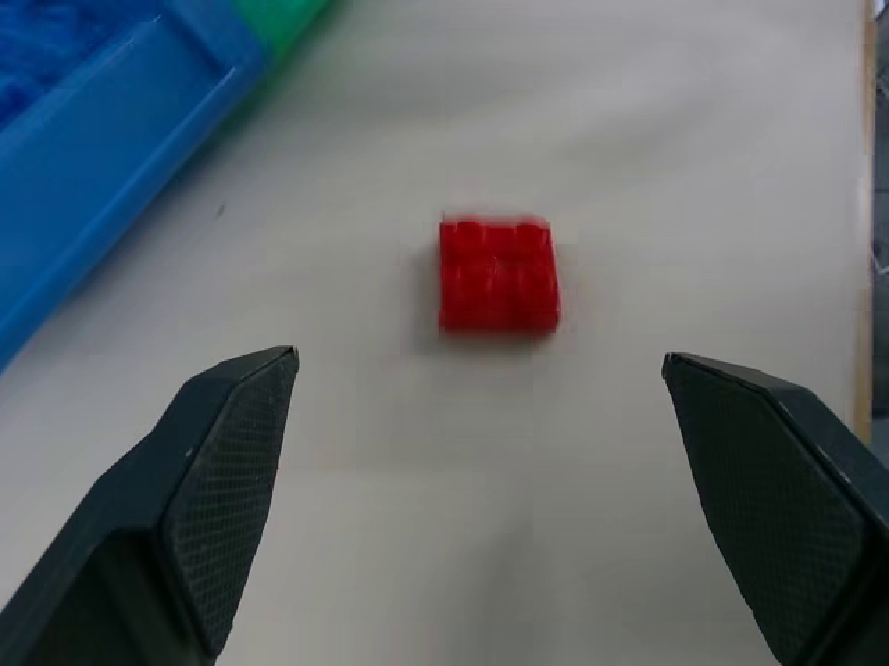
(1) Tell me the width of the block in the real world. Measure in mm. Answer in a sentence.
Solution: In reality, the block is 32 mm wide.
